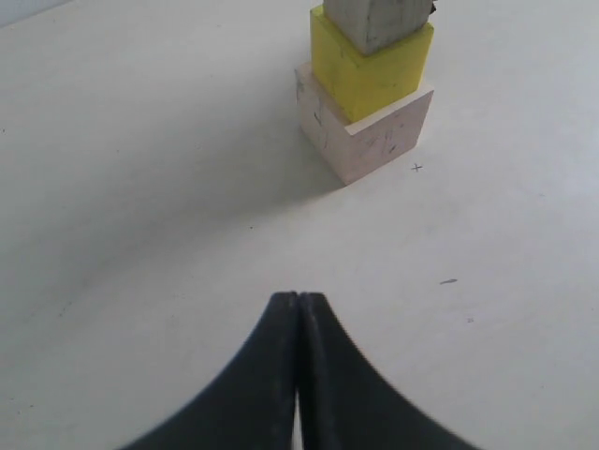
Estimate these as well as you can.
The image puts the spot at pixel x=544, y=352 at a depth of 33.7 cm.
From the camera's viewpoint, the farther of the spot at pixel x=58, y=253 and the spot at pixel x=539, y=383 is the spot at pixel x=58, y=253.
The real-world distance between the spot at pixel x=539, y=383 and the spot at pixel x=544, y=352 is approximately 2.3 cm.
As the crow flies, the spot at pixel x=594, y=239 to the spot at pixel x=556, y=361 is 10.8 cm.
